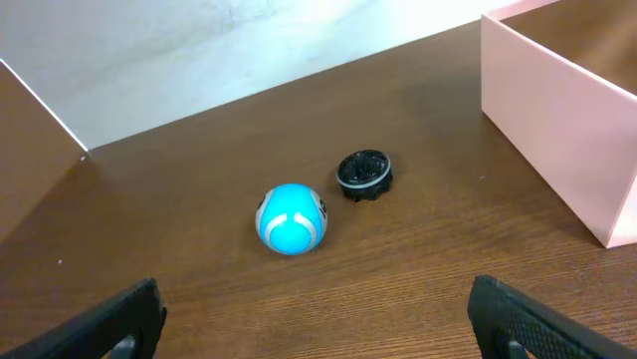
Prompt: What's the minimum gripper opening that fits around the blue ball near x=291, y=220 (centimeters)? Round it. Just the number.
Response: 6

